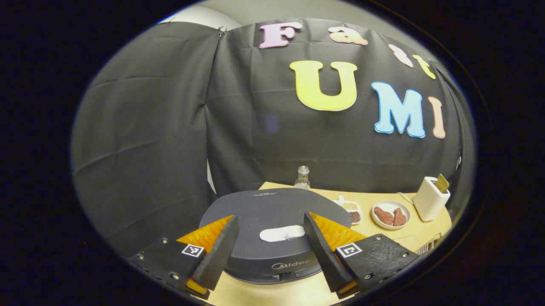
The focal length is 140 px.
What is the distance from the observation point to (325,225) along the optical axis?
11.1 centimetres

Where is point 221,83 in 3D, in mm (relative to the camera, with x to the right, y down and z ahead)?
(-322, -507, 708)

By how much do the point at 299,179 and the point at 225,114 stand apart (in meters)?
0.588

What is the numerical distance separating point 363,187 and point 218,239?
0.793m

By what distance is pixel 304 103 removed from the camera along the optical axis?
59.8cm

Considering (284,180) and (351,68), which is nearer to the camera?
(351,68)

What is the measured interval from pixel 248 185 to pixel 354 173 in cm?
66.0

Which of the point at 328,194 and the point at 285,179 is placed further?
the point at 285,179

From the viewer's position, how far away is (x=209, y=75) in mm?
705

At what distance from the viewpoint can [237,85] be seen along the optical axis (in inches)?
27.19

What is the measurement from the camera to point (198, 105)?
69.6 cm

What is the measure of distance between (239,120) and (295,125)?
0.322m

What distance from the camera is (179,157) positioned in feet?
2.064

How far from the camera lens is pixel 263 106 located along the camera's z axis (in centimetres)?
67.3

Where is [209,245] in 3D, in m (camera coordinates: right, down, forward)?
(-0.050, 0.081, 0.076)

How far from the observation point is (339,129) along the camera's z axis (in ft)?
1.922

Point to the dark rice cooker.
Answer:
[272, 208]

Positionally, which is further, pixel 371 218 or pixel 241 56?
pixel 241 56
